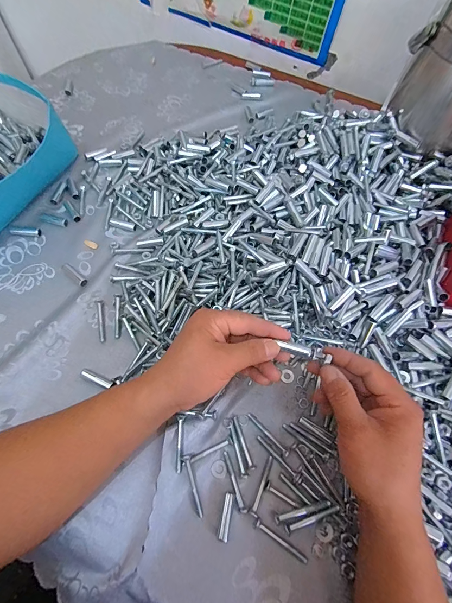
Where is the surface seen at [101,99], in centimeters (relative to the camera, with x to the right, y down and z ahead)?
(-24.3, -39.6, 59.3)

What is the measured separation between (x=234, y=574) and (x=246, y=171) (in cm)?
50.6

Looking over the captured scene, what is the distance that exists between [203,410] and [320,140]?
46.2 centimetres

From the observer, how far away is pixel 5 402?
326 mm

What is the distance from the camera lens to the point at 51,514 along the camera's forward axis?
25.4 centimetres

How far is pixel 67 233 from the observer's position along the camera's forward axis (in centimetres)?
44.5

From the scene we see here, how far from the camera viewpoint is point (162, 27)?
0.728 metres

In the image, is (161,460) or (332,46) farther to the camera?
(332,46)

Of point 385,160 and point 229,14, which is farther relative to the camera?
point 229,14

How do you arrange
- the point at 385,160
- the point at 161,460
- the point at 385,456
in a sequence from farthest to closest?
the point at 385,160, the point at 161,460, the point at 385,456

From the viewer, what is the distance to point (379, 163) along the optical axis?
501 mm

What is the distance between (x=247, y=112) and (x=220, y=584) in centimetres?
71.1

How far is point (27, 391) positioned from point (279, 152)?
501 mm

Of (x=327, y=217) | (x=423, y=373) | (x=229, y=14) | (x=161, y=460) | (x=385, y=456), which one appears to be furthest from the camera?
(x=229, y=14)

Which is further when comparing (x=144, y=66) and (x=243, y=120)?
(x=144, y=66)

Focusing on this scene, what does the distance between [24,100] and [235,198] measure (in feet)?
1.244

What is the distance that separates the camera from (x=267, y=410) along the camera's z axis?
34.8 cm

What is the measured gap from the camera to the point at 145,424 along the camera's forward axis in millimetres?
271

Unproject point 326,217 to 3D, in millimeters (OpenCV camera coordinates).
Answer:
(150, -125, 451)

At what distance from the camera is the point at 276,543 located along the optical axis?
0.951 feet

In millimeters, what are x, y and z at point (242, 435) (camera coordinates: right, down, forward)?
(18, 146, 333)

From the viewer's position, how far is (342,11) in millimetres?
581

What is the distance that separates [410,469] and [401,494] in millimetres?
20
